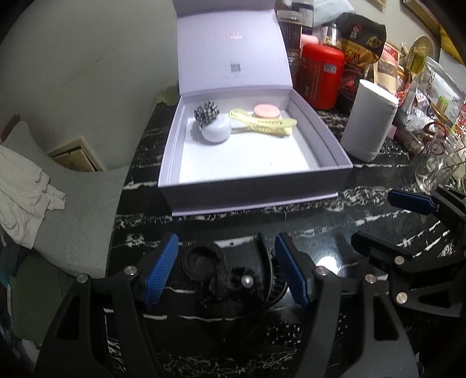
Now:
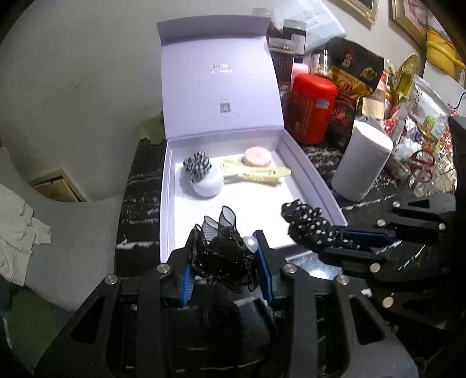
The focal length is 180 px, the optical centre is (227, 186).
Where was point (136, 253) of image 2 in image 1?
[140, 192]
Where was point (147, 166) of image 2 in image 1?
[161, 123]
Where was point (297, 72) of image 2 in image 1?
[306, 42]
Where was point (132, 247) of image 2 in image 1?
[137, 187]
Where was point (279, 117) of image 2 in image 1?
[288, 78]
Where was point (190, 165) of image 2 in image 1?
[199, 110]
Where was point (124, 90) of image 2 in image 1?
[143, 62]
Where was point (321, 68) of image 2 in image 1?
[330, 39]
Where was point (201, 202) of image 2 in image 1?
[209, 147]
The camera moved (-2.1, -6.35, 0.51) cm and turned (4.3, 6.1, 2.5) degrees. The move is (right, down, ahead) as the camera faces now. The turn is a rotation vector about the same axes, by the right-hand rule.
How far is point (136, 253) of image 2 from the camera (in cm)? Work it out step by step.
In image 1: (140, 192)
Lens distortion: too large to triangulate
Depth ≈ 22.1 cm
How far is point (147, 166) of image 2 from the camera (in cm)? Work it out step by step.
In image 1: (161, 123)
Lens distortion: too large to triangulate
Depth ≈ 34.2 cm
